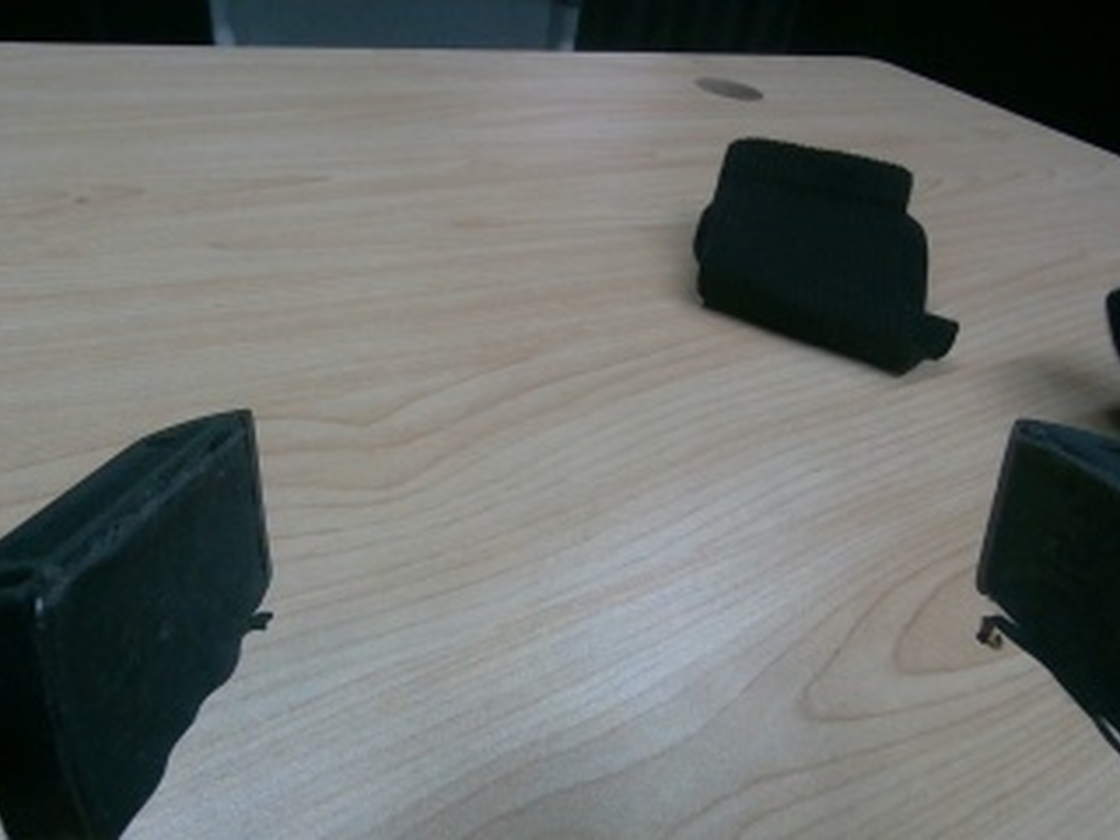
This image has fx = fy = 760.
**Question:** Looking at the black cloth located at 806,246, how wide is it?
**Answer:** 7.9 centimetres

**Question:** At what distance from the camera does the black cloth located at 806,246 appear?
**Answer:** 27.2 centimetres

